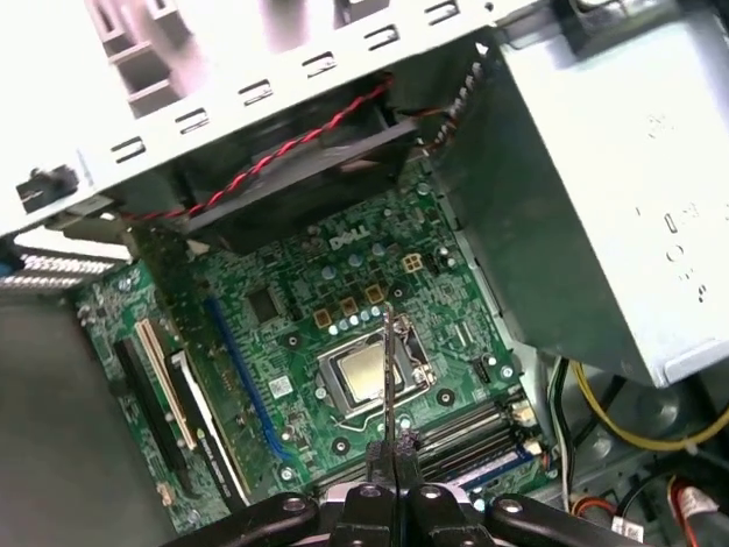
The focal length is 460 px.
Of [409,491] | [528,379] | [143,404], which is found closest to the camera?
[409,491]

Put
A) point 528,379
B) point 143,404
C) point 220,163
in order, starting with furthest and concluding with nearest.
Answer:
point 528,379, point 143,404, point 220,163

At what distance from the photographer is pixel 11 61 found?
1.039ft

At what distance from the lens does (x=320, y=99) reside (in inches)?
6.19

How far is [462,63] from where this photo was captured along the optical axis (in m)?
0.194

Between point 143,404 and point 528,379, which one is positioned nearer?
point 143,404

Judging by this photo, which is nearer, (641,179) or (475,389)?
(641,179)

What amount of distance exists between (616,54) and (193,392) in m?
0.231

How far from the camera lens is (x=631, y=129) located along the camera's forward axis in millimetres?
163

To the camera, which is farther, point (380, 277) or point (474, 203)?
point (380, 277)

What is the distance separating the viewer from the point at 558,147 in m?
0.163

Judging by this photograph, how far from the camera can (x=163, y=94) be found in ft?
0.923

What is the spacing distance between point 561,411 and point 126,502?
0.895 feet

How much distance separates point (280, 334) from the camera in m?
0.299

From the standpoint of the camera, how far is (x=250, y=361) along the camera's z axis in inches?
11.72

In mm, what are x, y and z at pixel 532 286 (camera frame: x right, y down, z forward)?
(86, 7, 234)

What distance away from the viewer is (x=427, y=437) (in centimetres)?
29.6

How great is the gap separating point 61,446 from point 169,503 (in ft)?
0.275

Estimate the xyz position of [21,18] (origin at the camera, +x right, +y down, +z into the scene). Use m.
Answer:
(-0.237, -0.177, 0.318)

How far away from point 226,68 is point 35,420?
243 mm

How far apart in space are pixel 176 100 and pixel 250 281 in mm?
123

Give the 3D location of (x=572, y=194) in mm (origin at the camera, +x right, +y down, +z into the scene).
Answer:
(73, -28, 163)
